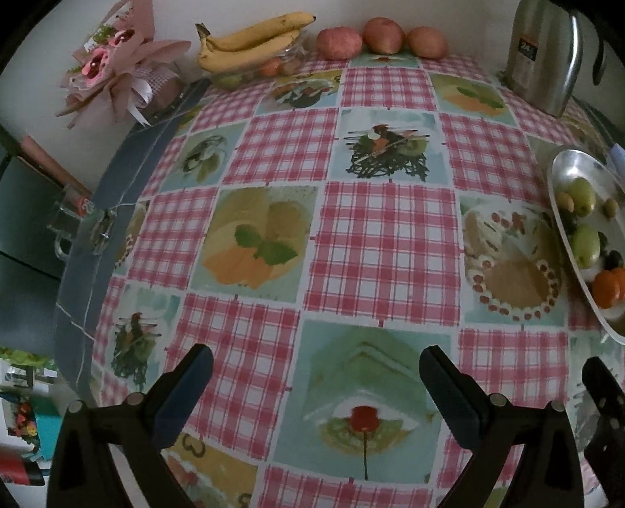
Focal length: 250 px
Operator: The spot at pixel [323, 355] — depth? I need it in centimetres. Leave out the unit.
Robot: 17.1
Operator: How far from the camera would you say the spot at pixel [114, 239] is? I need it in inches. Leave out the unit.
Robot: 11.7
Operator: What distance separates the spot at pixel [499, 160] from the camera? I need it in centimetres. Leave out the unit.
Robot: 19.8
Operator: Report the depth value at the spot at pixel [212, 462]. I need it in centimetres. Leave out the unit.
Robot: 14.5
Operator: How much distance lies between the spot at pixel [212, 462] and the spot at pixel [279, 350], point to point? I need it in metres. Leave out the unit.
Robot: 0.126
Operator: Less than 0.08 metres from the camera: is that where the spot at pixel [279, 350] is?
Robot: No
